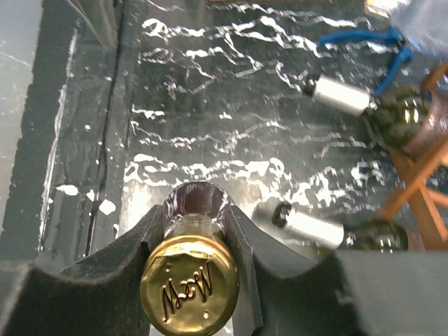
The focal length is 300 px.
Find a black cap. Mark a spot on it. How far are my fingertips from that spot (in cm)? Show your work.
Where the fingertips would meet: at (196, 210), depth ≈ 14.9 cm
Black cap: at (285, 206), depth ≈ 32.1 cm
Forward = object depth - fingertip depth = 32.1 - 14.9 = 17.2 cm
Right of the fingertips ≈ 9.2 cm
Down from the fingertips ≈ 1.9 cm
Total distance = √(forward² + right² + down²) = √(17.2² + 9.2² + 1.9²) = 19.6 cm
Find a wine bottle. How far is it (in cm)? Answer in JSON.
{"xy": [379, 236], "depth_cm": 30.6}
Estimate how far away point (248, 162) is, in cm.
41.7
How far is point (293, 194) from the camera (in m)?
0.409
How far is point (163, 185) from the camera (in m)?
0.414
